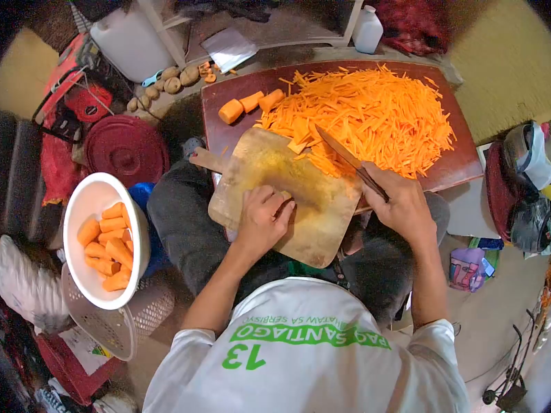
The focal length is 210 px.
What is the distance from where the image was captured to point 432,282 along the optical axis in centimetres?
27.4

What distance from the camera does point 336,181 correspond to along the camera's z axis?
444 millimetres

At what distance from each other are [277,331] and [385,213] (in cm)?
23.9

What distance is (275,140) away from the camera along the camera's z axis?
454 millimetres

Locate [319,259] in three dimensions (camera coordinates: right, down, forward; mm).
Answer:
(92, 113, 432)

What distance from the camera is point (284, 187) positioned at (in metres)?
0.45

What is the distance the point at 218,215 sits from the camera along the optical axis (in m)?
0.45

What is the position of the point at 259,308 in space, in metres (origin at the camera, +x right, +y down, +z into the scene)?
(-0.027, 0.166, 0.316)

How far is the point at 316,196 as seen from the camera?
1.471 ft

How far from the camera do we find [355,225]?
0.49 metres

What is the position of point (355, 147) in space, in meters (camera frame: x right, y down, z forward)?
(0.166, -0.126, 0.407)

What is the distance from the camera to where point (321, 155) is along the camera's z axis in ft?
1.43

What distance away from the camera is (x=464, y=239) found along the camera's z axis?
2.447ft
